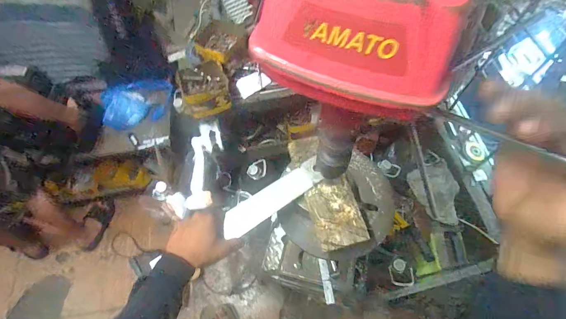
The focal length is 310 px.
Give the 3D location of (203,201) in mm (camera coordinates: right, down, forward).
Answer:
(-235, 124, 928)

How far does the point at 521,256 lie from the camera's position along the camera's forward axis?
285 millimetres

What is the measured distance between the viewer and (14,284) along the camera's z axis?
1.413 metres

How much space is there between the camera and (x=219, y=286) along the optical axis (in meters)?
1.444

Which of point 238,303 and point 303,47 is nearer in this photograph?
point 303,47

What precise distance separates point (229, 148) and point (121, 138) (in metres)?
0.510

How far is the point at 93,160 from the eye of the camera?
133.4cm

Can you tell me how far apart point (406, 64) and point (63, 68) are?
125.5 cm

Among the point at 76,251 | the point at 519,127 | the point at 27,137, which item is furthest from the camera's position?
the point at 76,251

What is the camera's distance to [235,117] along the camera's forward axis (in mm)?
1133

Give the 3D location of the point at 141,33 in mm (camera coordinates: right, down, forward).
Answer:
(-570, -508, 1265)

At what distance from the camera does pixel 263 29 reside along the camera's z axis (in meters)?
0.249

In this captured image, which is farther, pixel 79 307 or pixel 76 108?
pixel 79 307

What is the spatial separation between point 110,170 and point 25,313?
2.622ft

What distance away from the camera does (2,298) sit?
4.638 feet

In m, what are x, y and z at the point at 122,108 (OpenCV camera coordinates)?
(-0.643, -0.202, 1.256)

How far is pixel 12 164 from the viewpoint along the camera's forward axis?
1.120m

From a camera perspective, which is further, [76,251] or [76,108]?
[76,251]

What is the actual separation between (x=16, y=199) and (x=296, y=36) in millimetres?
1512

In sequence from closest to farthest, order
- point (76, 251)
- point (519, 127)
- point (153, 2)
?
point (519, 127), point (153, 2), point (76, 251)

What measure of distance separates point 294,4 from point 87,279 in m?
1.776

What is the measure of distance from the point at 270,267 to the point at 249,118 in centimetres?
58.6

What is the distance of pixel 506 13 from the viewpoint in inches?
36.91
